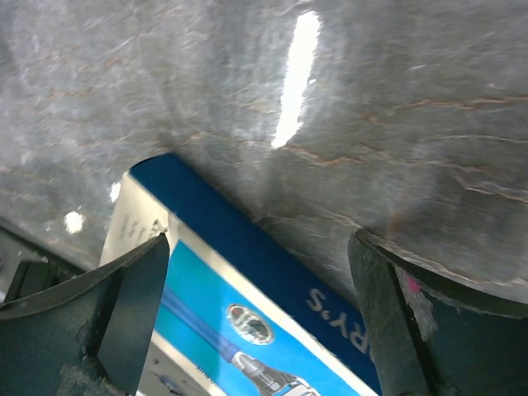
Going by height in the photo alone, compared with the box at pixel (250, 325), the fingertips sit higher.
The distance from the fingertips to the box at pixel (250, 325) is 0.046 metres.
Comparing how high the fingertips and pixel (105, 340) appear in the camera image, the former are higher.
